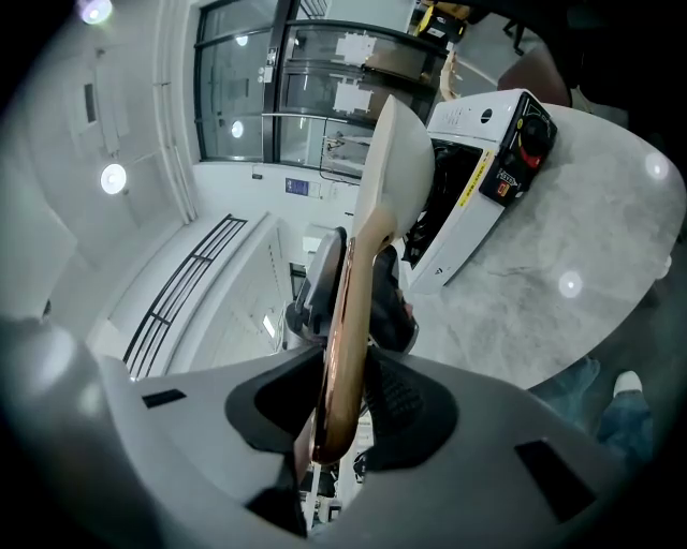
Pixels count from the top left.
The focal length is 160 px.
Question: 0.16 m: is point (417, 245) farther than that from the camera? Format: JSON
Answer: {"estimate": true}

Question: What's the range from the camera to point (313, 222) in m? Format: JSON
Answer: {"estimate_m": 3.33}

Question: In this photo, does point (235, 186) lie less than 6.5 m from the point the shot was taken from? Format: JSON
Answer: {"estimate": true}

Question: Where along the depth axis is point (330, 204), counting from the camera in m? Format: JSON
Answer: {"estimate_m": 3.00}

Question: From the camera, how far is point (444, 297) in m? Format: JSON
Answer: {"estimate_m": 0.29}

